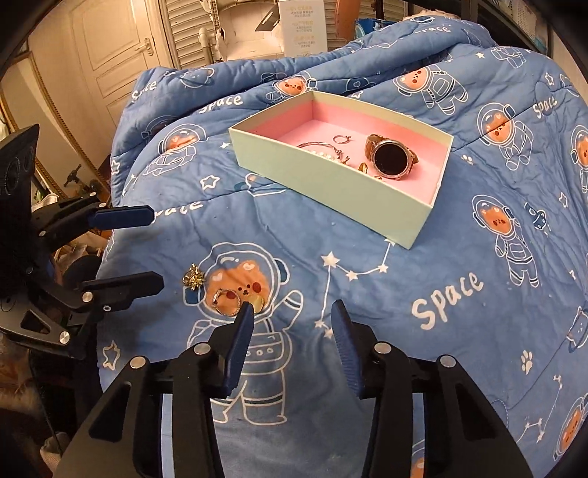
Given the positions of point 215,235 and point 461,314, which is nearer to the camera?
point 461,314

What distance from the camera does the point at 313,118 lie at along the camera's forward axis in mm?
295

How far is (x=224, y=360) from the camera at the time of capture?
0.075 meters

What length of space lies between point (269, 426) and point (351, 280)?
0.355 feet

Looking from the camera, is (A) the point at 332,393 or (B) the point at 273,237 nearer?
(A) the point at 332,393

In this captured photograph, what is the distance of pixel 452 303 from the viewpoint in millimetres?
130

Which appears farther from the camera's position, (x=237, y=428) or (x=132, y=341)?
(x=132, y=341)

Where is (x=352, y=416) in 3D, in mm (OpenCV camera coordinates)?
(33, 96, 99)

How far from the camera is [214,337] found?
8.8cm

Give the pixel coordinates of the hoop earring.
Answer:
(224, 300)

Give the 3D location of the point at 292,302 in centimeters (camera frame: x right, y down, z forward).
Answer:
(-0.1, 3.5, 14.4)

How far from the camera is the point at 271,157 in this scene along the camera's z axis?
0.631ft

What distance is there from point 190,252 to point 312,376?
0.130m

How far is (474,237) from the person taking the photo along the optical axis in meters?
0.159

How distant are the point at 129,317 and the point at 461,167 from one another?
0.388 m

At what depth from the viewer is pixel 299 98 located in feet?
0.821

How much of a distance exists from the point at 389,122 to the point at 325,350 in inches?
10.13

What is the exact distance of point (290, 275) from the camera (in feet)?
0.508
